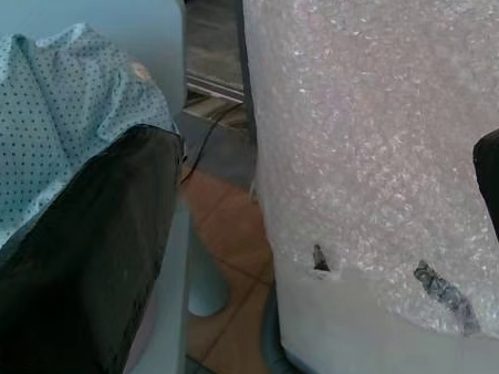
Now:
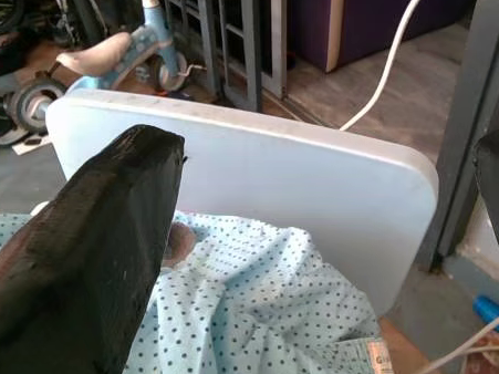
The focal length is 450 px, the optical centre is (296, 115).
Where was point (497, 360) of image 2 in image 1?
hidden
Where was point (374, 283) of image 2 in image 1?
[165, 86]
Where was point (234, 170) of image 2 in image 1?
[36, 25]
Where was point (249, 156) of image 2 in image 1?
[44, 9]
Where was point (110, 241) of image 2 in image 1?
on the gripper
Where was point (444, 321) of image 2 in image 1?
hidden
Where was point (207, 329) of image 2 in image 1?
[10, 40]
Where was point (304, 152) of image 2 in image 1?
out of view
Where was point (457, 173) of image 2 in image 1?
hidden
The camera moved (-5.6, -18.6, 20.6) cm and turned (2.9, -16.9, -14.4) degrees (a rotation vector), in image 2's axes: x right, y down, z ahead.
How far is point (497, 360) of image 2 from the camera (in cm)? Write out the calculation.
In image 1: hidden, so can't triangulate
Estimated depth ≈ 81.7 cm
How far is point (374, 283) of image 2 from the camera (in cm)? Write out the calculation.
In image 1: (165, 86)
Lens distortion: small
Corrected for the turn = (165, 86) rotated by (-2.9, 16.9, 14.4) degrees = (308, 95)
Shift in y = 95 − 283 = -188 px
Pixels from centre = 95 − 115 = -20 px
Depth = (focal length × move down − pixels from centre × move ahead) / shift = (450 × (-18.6) − (-20) × 20.6) / (-188) = (-8370 − (-412)) / (-188) = -7958 / (-188) = 42.3 cm
